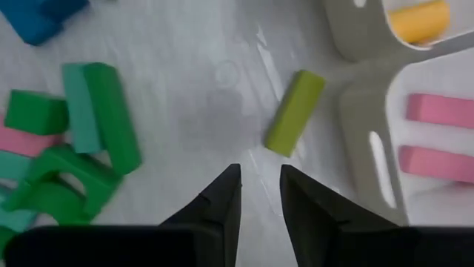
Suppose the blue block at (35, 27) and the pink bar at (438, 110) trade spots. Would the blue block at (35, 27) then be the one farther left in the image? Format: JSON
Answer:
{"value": "no"}
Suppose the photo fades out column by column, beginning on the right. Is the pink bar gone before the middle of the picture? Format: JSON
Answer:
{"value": "yes"}
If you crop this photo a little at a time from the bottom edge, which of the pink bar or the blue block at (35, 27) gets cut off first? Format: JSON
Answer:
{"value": "the pink bar"}
